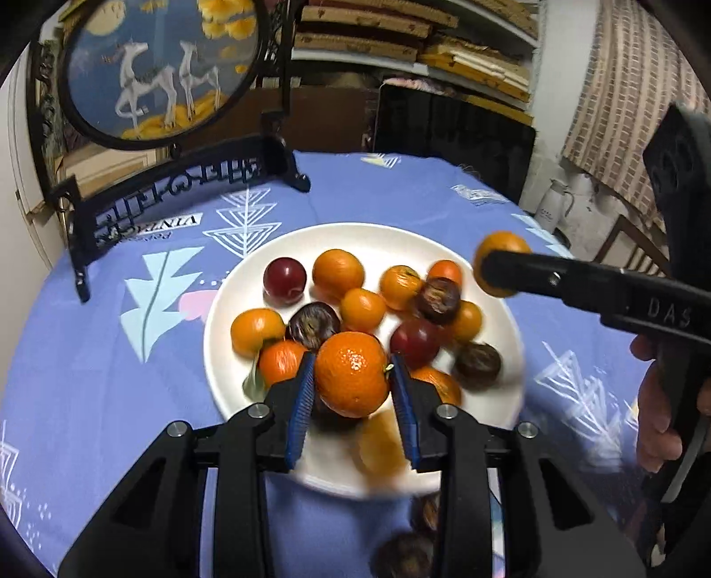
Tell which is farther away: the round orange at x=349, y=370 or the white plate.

The white plate.

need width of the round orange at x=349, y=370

About 0.028 metres.

